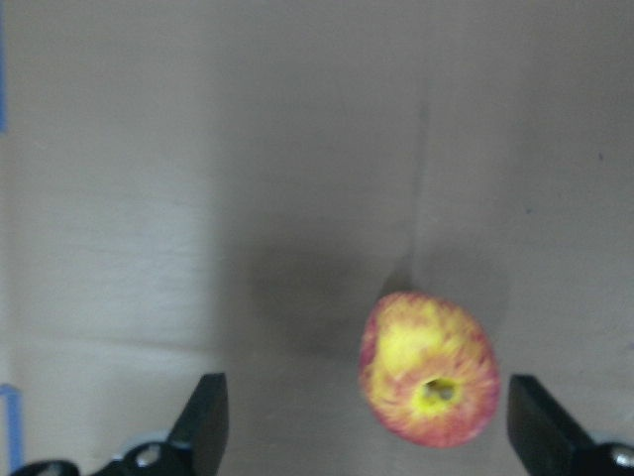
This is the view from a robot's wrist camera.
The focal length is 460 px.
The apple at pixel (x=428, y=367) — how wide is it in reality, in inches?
2.7in

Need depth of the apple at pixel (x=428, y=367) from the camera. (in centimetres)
22.3cm

